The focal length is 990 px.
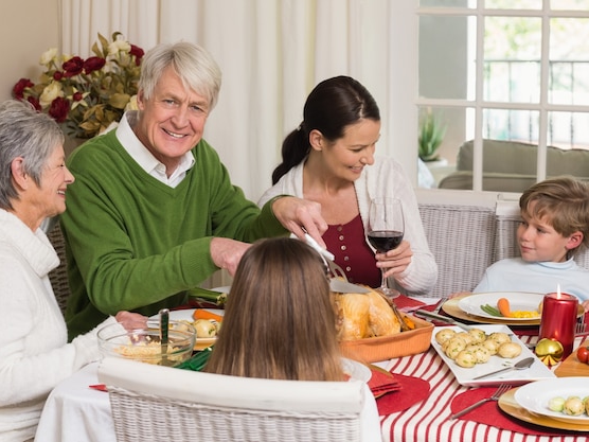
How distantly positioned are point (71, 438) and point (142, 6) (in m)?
2.31

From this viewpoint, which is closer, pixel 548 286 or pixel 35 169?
pixel 35 169

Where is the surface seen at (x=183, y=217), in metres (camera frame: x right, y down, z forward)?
(-0.29, -0.01, 2.62)

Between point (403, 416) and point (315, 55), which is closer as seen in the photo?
point (403, 416)

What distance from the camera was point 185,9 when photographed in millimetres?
3675

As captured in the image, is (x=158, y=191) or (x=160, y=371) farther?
(x=158, y=191)

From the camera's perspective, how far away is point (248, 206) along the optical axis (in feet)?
9.09

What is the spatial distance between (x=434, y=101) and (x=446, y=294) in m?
0.90

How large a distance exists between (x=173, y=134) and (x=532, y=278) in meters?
1.09

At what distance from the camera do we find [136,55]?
141 inches

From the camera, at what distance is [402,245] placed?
243 centimetres

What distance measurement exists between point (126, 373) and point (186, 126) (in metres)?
1.24

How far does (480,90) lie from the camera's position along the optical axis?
3655mm

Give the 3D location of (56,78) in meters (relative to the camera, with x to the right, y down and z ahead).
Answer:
(-0.85, -0.51, 3.52)

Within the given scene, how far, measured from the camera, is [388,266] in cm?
242

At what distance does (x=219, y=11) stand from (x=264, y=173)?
0.61m

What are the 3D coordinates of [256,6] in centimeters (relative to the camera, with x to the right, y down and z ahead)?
(-14, -77, 356)

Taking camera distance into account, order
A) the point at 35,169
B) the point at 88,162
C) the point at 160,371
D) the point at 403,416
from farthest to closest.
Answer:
the point at 88,162, the point at 35,169, the point at 403,416, the point at 160,371

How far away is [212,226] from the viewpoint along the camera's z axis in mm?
2775

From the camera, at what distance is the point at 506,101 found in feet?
12.0

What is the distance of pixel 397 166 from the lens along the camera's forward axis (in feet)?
9.74

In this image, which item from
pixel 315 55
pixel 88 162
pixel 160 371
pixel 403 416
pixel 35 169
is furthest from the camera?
pixel 315 55

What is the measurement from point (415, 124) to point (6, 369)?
2.22 meters
